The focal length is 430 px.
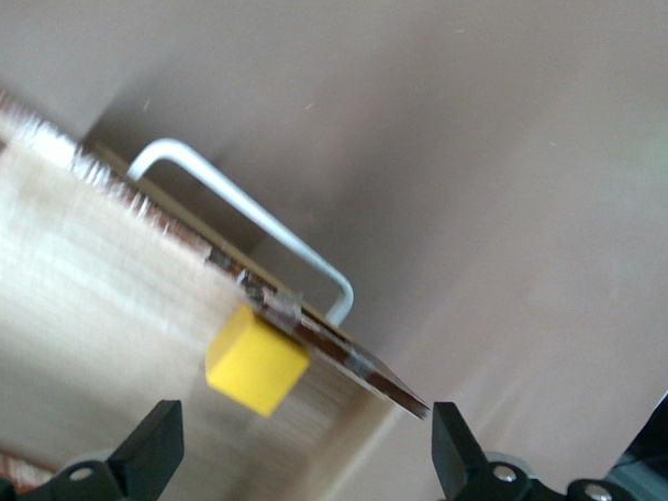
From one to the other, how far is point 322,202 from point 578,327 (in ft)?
1.29

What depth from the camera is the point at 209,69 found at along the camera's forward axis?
0.38m

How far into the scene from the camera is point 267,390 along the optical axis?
28.3cm

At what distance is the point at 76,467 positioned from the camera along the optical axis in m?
0.11

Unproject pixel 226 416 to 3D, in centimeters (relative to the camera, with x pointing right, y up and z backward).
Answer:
(-9.2, -14.3, -36.0)

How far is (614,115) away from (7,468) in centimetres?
68.4

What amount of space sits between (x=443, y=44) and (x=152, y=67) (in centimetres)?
28.1

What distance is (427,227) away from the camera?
1.555ft

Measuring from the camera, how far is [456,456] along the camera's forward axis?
116mm

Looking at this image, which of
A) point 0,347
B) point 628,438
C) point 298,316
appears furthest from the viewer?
point 628,438

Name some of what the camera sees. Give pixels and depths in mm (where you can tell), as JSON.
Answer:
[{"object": "drawer", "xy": [77, 276]}, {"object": "handle", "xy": [251, 209]}, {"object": "yellow block", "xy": [255, 362], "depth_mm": 276}]

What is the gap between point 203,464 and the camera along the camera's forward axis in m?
0.36

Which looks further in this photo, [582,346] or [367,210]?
[582,346]

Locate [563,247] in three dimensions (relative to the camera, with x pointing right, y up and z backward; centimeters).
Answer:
(28.6, 0.3, -53.1)

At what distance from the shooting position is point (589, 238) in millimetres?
539

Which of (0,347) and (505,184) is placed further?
(505,184)

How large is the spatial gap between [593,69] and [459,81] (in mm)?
174

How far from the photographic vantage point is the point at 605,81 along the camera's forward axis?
1.629 feet
